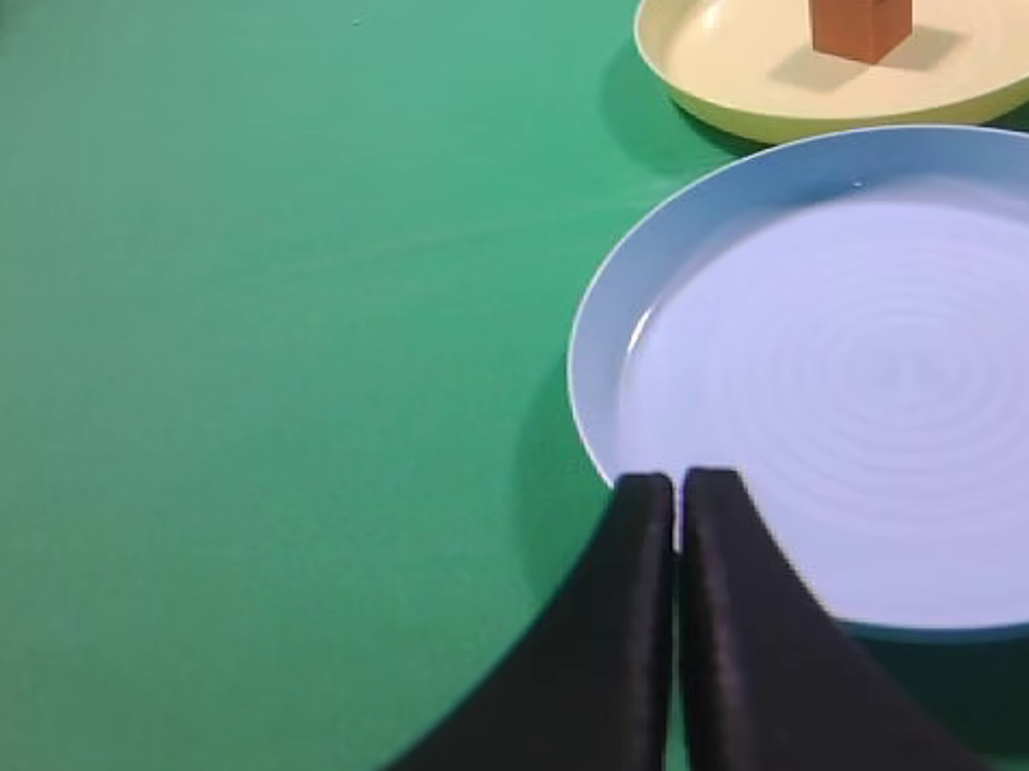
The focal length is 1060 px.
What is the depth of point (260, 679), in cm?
27.4
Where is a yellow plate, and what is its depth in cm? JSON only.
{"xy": [705, 46], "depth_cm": 48.9}
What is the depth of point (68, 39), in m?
0.607
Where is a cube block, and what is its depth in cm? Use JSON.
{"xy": [861, 5], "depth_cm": 44.3}
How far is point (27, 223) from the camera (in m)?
0.460
